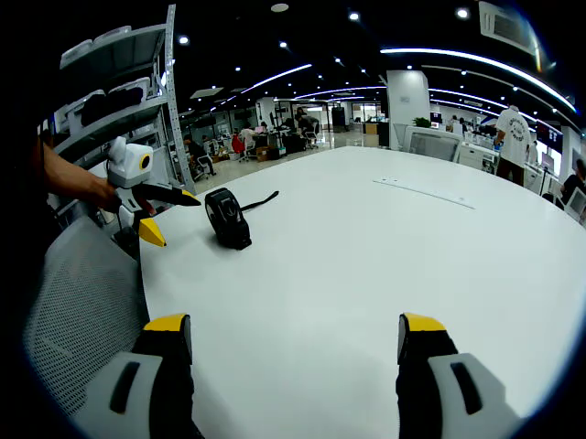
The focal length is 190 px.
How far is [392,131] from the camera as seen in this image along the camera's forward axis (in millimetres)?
4244

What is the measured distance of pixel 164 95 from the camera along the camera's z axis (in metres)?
0.659

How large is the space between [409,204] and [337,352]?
346mm

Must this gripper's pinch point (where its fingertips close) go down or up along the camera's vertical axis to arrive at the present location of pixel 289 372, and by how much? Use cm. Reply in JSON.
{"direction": "down", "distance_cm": 6.4}

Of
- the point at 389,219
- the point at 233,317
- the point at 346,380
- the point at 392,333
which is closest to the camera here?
the point at 346,380

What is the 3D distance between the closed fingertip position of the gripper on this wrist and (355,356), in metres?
0.073

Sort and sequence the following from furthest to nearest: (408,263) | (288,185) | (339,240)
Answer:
(288,185)
(339,240)
(408,263)

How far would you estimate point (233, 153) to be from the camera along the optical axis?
5.097 meters

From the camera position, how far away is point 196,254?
300 millimetres

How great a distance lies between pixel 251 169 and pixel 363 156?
11.786 ft

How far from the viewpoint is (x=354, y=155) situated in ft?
2.778

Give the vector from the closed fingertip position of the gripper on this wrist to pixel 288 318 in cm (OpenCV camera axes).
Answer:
(-1.2, 3.4, 5.8)

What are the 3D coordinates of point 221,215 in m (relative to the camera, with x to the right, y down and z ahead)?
(-0.121, -0.018, 0.296)

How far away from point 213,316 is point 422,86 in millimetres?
6077

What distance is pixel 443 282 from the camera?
18.4 cm

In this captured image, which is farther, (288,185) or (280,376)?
(288,185)

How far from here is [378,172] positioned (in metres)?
0.578

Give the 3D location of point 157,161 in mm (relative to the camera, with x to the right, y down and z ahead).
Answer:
(-882, -412, 944)

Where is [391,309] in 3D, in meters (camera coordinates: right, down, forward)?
(0.100, 0.088, 0.173)

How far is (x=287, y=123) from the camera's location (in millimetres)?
5205

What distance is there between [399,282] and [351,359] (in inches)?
4.43

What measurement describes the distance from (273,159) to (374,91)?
4023mm

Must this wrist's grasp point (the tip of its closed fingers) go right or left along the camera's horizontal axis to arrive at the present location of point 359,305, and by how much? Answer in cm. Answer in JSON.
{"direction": "right", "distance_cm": 6.3}

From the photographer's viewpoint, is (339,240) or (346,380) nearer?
(346,380)

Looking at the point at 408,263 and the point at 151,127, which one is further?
the point at 151,127

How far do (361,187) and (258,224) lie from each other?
0.282 meters

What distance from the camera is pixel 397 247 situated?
25.7 cm
